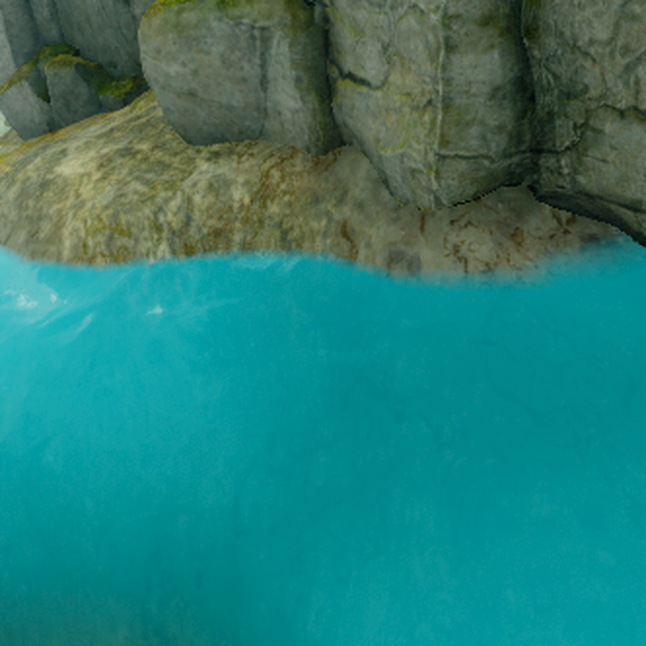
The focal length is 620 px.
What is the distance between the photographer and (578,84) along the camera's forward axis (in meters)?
6.79

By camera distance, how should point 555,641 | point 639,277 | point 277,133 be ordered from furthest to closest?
point 277,133 → point 639,277 → point 555,641

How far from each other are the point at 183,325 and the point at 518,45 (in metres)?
6.52

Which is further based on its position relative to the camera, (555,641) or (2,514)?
(2,514)

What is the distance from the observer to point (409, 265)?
8.58 meters

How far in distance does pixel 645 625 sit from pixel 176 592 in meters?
6.47

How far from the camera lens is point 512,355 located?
8005 millimetres

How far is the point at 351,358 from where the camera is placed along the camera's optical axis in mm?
9174

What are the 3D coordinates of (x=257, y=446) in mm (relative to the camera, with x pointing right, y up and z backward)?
(-1056, -1811, -9902)

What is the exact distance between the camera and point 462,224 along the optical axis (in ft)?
27.8

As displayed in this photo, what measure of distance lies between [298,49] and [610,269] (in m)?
5.22

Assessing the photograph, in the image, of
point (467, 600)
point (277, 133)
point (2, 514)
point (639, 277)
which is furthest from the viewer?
point (2, 514)

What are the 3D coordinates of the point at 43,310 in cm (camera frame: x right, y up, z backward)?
(-521, 25, -1115)

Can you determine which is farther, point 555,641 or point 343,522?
point 343,522

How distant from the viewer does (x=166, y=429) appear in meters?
10.5

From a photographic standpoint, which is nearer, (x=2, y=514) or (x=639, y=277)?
(x=639, y=277)

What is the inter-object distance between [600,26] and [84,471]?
9674mm

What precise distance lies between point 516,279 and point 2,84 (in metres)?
14.7

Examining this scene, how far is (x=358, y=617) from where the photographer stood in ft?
25.8

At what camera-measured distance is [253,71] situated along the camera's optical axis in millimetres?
9567

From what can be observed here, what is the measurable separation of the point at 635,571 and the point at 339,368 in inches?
160

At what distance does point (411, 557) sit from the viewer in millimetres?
7986

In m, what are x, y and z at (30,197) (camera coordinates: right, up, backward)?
(-6.09, 2.59, -12.06)
